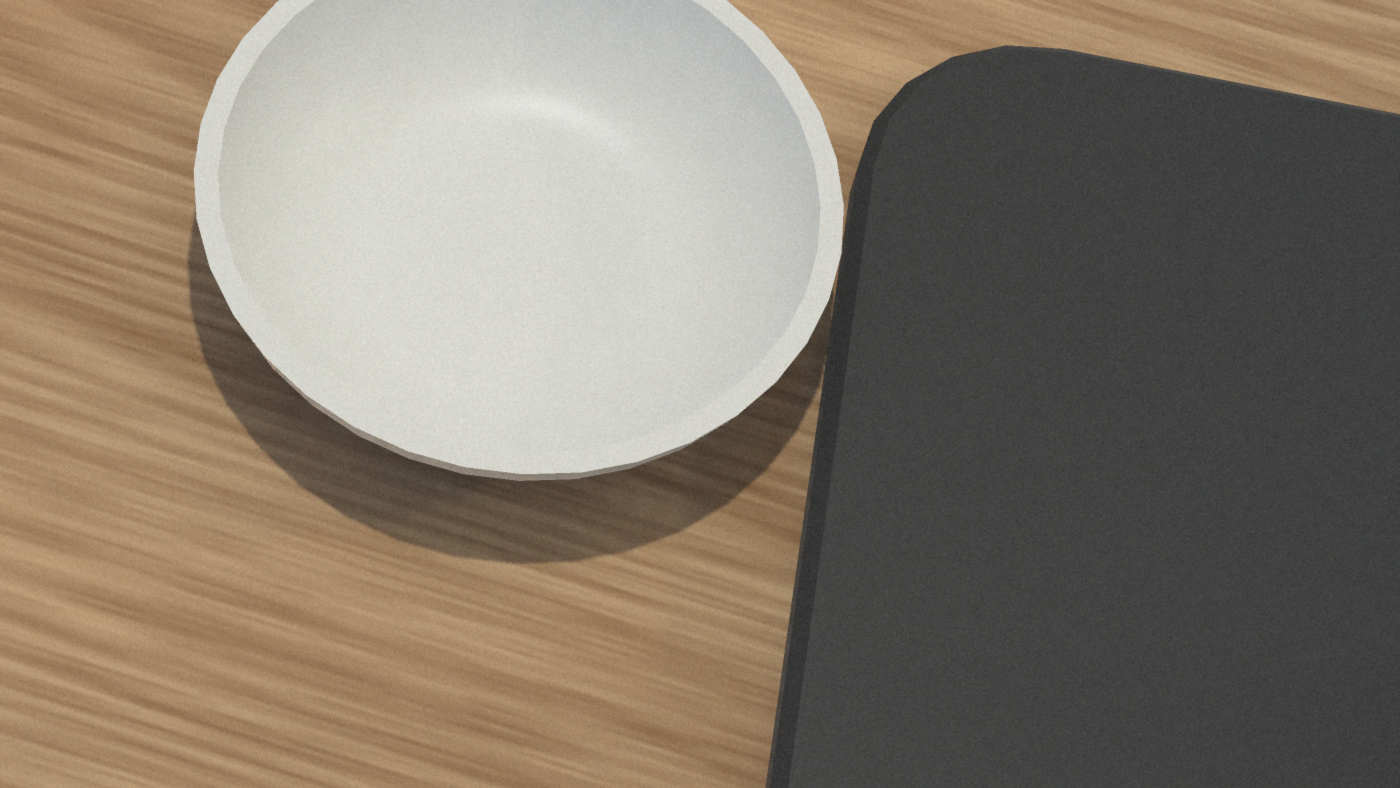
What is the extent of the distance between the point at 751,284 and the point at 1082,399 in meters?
0.045

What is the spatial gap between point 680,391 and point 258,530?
5.6 centimetres

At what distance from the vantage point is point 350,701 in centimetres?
51.3

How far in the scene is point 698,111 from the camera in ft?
1.809

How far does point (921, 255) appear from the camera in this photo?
1.788 ft

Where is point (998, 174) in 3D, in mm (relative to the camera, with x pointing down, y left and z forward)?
(-29, -39, 553)

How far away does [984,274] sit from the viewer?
0.545m

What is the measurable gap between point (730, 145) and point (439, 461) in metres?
0.067

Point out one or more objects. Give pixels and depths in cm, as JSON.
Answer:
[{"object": "bowl", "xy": [519, 222], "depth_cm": 54.6}]

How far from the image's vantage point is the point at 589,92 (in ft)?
1.821

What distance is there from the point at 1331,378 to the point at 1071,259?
1.45 inches

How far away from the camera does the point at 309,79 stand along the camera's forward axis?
0.543 meters

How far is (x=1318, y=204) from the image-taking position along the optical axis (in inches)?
21.96

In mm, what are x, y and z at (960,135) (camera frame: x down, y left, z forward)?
(-34, -34, 555)

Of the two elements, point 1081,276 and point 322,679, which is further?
point 1081,276

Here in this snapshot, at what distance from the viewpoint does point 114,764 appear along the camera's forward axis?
1.655ft
